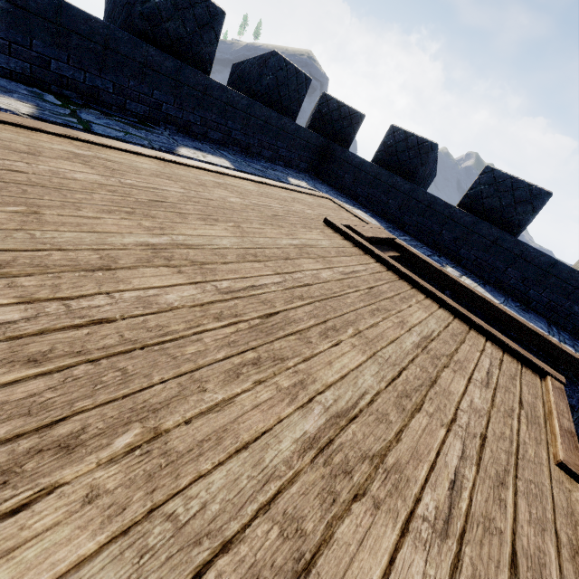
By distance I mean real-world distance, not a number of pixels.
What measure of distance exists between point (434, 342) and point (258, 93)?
625 centimetres

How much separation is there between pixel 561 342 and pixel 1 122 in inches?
292

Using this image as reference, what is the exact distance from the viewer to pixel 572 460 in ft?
5.92

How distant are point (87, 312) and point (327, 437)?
3.80 ft

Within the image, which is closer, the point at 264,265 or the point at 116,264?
the point at 116,264

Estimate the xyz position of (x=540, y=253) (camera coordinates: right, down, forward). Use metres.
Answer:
(4.85, -0.69, 5.59)

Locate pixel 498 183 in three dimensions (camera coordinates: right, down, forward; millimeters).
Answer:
(4400, -2233, 6082)

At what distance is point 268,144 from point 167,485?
7147mm

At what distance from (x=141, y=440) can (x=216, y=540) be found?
14.6 inches

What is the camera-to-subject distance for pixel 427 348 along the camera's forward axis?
236 centimetres

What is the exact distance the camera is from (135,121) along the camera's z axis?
448 centimetres

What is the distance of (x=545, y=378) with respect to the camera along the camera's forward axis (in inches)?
115

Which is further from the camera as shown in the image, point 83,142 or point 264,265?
point 83,142

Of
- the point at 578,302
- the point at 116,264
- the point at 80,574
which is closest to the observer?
the point at 80,574

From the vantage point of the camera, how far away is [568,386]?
444cm

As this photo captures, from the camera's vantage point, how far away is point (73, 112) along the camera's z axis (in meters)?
3.49

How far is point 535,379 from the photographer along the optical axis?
282cm

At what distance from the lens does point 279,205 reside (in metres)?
4.06

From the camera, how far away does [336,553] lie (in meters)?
0.90

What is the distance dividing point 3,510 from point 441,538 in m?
1.37

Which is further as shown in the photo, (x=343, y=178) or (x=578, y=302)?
(x=343, y=178)

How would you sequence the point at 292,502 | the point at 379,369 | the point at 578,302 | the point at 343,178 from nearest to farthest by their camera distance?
1. the point at 292,502
2. the point at 379,369
3. the point at 578,302
4. the point at 343,178

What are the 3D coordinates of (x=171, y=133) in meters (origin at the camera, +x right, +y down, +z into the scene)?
(-2.00, -2.65, 4.91)
